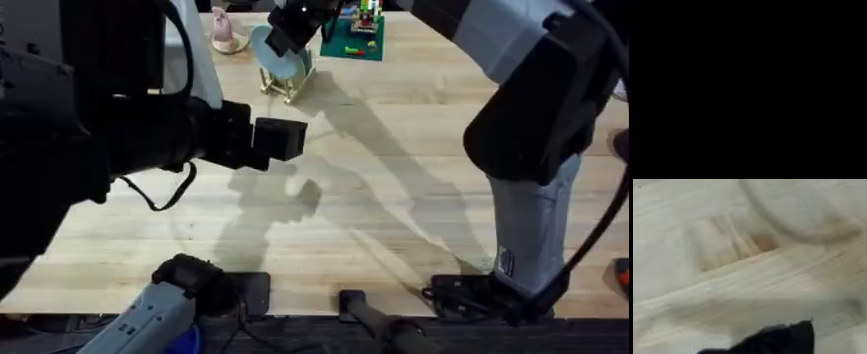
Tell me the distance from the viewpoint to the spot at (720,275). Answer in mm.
~391 mm

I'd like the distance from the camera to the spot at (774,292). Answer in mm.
~388 mm

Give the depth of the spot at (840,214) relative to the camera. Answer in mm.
~400 mm

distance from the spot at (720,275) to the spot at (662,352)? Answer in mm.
~84 mm

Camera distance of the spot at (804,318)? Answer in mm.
~385 mm

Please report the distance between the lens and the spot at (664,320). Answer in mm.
~385 mm

